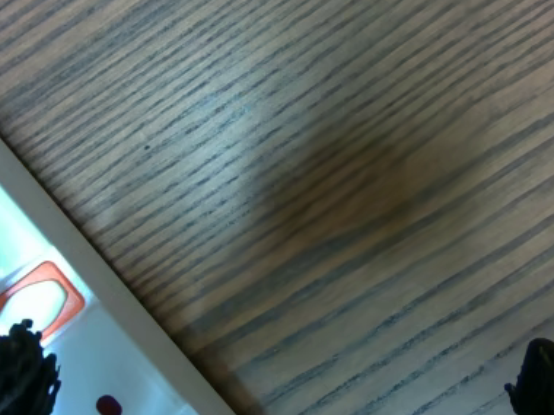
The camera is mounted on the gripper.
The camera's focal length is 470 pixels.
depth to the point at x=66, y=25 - 137 mm.
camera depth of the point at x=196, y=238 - 142 mm.
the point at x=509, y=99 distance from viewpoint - 133 mm.
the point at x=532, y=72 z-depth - 132 mm.
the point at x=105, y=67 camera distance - 138 mm.
